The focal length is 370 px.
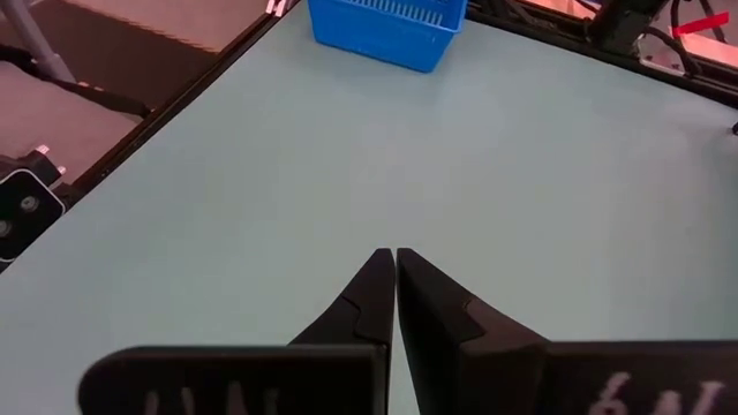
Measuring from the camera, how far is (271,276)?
235mm

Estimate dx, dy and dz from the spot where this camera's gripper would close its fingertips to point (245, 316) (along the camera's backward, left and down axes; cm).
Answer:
(-11.0, 8.3, 4.5)

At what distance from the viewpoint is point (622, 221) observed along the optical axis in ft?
1.00

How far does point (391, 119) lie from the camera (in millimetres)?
335

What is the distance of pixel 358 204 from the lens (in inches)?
10.88

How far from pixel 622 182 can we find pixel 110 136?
1.388ft

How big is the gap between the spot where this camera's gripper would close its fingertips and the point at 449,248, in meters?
0.17

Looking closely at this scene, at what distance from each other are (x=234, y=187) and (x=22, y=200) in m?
0.12

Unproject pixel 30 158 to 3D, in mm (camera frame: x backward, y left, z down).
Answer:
(-240, 218, -31)

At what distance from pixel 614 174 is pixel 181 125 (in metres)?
0.37

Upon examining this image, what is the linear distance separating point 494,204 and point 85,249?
0.919 feet

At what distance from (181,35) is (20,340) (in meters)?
0.29

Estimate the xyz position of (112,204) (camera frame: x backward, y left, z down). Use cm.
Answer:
(-24.6, 17.0, -0.1)

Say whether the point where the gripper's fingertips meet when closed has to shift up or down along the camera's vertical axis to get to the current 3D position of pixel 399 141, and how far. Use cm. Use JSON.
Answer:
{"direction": "up", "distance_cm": 7.4}

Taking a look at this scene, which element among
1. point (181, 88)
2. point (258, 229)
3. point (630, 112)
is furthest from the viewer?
point (630, 112)

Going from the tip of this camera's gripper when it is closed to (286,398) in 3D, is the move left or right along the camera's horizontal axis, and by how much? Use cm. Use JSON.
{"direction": "left", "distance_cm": 1.9}

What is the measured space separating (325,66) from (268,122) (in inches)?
3.76

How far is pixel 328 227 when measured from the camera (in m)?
0.26

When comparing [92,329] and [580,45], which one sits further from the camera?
[580,45]

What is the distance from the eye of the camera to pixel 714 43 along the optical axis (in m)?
0.45

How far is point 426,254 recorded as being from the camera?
0.857 feet

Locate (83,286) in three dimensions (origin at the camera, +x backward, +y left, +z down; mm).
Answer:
(-214, 165, 46)

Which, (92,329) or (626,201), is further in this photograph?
(626,201)

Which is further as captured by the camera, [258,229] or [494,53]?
[494,53]

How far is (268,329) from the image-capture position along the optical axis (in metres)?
0.22

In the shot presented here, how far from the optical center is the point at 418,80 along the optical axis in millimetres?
374

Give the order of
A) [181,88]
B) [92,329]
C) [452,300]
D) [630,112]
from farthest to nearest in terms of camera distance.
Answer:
1. [630,112]
2. [181,88]
3. [92,329]
4. [452,300]
